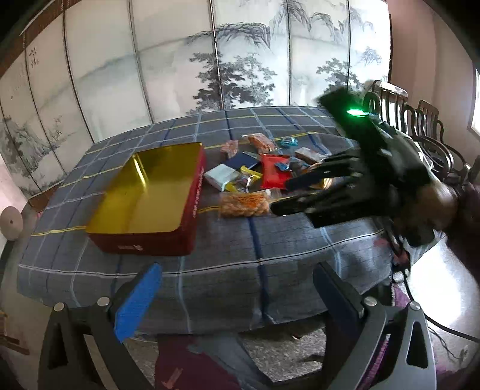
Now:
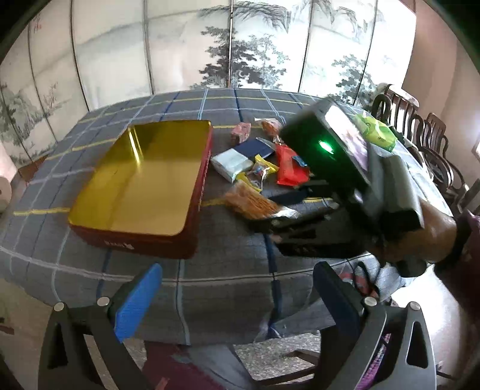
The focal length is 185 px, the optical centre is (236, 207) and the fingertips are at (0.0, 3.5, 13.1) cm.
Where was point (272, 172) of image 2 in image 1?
[256, 178]
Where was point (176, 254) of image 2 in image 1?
[177, 251]
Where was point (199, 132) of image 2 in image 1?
[193, 153]
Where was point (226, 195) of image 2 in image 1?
[218, 201]
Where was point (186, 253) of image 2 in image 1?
[185, 250]
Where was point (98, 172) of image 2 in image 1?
[109, 194]
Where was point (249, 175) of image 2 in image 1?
[236, 184]
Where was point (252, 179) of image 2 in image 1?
[239, 187]
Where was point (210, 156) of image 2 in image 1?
[203, 172]
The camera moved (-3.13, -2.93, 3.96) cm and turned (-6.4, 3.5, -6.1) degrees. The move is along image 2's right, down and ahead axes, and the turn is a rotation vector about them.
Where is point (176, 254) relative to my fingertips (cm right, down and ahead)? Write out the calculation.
Match in image 1: (177, 251)
Lens distortion: small
Without the rotation = (177, 251) rotated by (6.4, -3.5, 6.1) degrees = (162, 223)
Parallax in y = 223 - 254 = -31 px
Pixels from centre = 223 - 207 = 16 px
Depth = (focal length · move down - pixels from centre · move ahead) / parallax = (185 · (-2.93) - 16 · 3.96) / (-31) = (-542.05 - 63.36) / (-31) = -605.41 / (-31) = 19.5 cm
Right of the camera ≈ -6.8 cm
Down from the camera ≈ 5.3 cm
From the fingertips = (right, down, depth) - fingertips = (-6.8, 5.3, 19.5) - (0.0, 3.5, 13.1) = (-6.8, 1.8, 6.4) cm
Is that point where the fingertips would close? no
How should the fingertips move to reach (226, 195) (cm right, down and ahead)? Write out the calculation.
Match in image 1: (218, 201)
Lens distortion: small
Without the rotation = (218, 201) rotated by (6.4, -3.5, 6.1) degrees = (208, 178)
Parallax in x = 208 - 226 = -18 px
Pixels from centre = 208 - 236 = -28 px
Depth = (focal length · move right - pixels from centre · move ahead) / parallax = (185 · (-3.13) - (-28) · 3.96) / (-18) = (-579.05 - (-110.88)) / (-18) = -468.17 / (-18) = 26.0 cm
Right of the camera = (x - centre x) · depth / focal length = (226 - 236) · 26.0 / 185 = -1.4 cm
Down from the camera = (y - centre y) · depth / focal length = (195 - 207) · 26.0 / 185 = -1.7 cm
From the fingertips = (right, down, depth) - fingertips = (-1.4, -1.7, 26.0) - (0.0, 3.5, 13.1) = (-1.4, -5.2, 12.9) cm
Is that point where the fingertips would close? no
